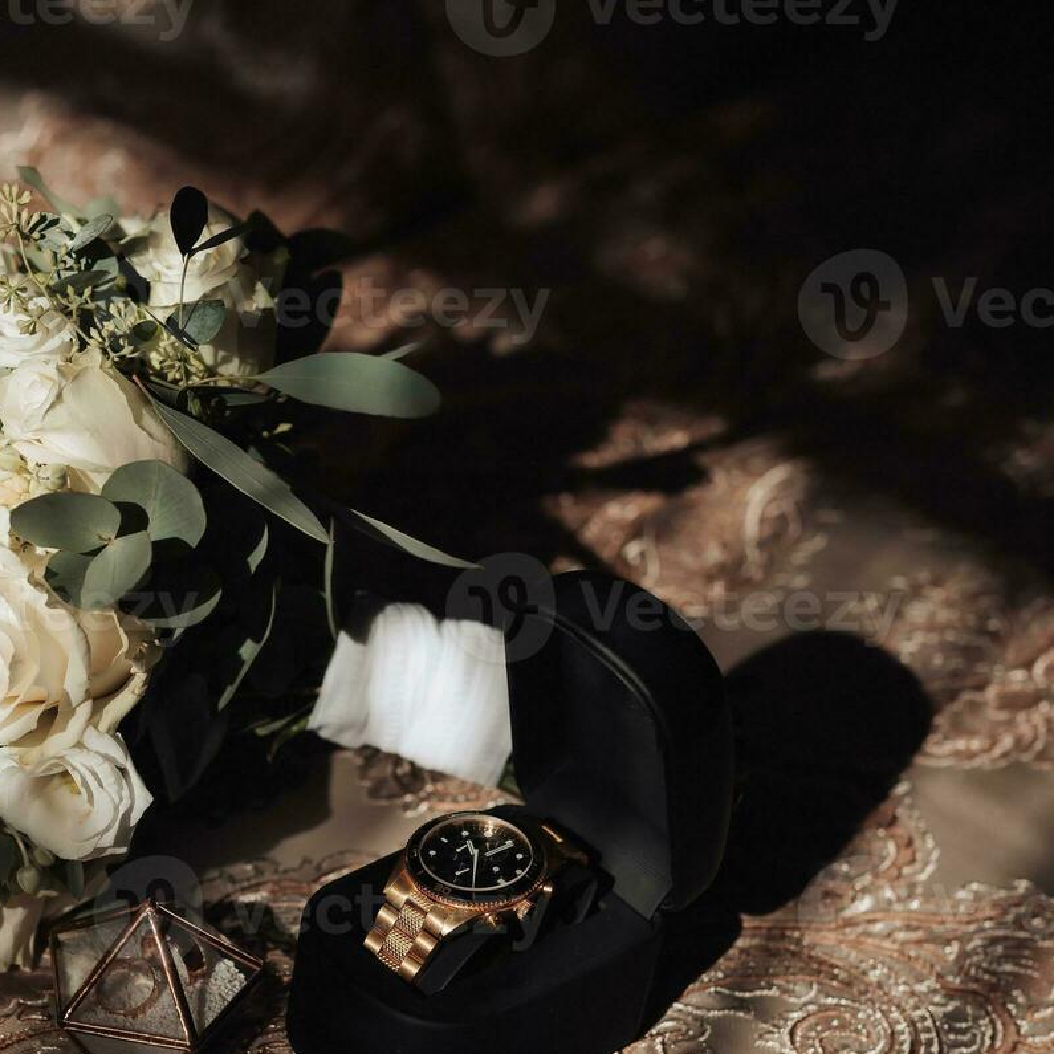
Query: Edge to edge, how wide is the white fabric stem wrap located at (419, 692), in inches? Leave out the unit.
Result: 1.9
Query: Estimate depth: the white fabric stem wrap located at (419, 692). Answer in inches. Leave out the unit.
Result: 25.8
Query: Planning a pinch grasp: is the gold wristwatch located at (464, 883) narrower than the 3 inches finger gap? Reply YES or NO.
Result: YES
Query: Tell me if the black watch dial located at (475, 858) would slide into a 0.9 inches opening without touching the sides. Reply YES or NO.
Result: NO
